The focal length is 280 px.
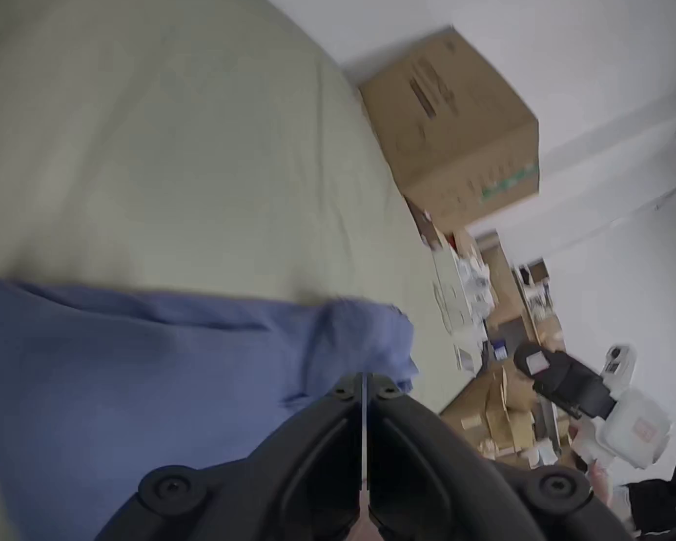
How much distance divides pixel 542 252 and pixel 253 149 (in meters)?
3.258

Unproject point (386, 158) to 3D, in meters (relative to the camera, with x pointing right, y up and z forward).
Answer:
(0.160, 0.377, 0.877)

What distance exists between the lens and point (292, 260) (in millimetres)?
308

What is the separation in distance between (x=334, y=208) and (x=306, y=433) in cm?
38.9

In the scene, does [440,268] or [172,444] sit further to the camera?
[440,268]

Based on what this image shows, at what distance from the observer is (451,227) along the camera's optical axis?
3.766 feet

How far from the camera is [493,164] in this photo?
2.485ft

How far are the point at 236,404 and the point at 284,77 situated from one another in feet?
1.838

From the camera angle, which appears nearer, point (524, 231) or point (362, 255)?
point (362, 255)

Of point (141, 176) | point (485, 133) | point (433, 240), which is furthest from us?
point (433, 240)

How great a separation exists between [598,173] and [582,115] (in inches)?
42.80

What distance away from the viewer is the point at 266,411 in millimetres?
205

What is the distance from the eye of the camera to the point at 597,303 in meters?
2.144

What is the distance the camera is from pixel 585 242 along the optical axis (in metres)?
2.285

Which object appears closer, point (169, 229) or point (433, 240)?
point (169, 229)

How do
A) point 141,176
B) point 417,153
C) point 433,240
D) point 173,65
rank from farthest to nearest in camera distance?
point 433,240 → point 417,153 → point 173,65 → point 141,176

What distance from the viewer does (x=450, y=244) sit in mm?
1218

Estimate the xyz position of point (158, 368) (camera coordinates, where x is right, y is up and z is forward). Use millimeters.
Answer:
(-117, -64, 151)

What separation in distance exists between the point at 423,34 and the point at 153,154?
115.8 cm

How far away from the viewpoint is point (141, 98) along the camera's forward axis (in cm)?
19.5

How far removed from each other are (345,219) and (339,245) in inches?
2.58

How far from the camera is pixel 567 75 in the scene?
3.047ft

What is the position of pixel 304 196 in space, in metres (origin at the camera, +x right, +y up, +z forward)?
(-0.047, 0.102, 0.374)
